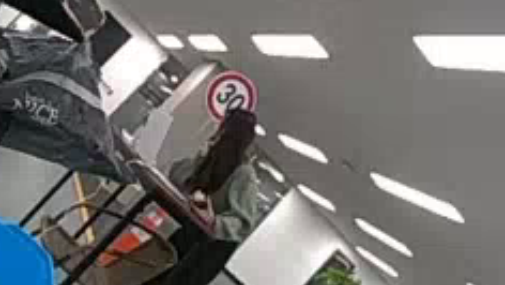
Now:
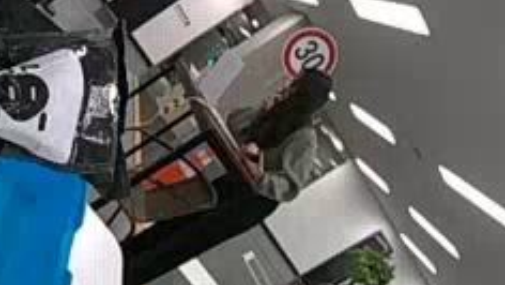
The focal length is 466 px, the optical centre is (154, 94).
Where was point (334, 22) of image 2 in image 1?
[246, 63]
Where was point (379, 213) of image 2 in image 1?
[332, 232]
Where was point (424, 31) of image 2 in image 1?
[323, 54]
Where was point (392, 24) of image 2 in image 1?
[295, 54]
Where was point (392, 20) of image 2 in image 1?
[294, 51]
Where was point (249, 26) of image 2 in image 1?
[169, 83]
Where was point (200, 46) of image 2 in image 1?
[126, 111]
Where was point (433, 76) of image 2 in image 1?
[342, 92]
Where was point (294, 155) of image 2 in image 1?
[238, 192]
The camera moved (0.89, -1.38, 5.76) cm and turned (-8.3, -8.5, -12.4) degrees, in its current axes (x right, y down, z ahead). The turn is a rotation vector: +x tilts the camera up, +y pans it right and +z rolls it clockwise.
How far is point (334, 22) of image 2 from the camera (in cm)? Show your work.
In image 1: (246, 63)
Lens distortion: small
With the camera's turn undone = (246, 63) rotated by (8.3, 8.5, 12.4) degrees = (335, 21)
Shift in x = 335 − 334 = 1 px, too small to triangulate
Estimated depth ≈ 554.1 cm
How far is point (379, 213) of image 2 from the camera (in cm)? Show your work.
In image 1: (332, 232)
Lens distortion: small
With the camera's turn undone = (332, 232) rotated by (8.3, 8.5, 12.4) degrees = (379, 211)
Shift in y = 211 − 213 = -2 px, too small to triangulate
Estimated depth ≈ 789.4 cm
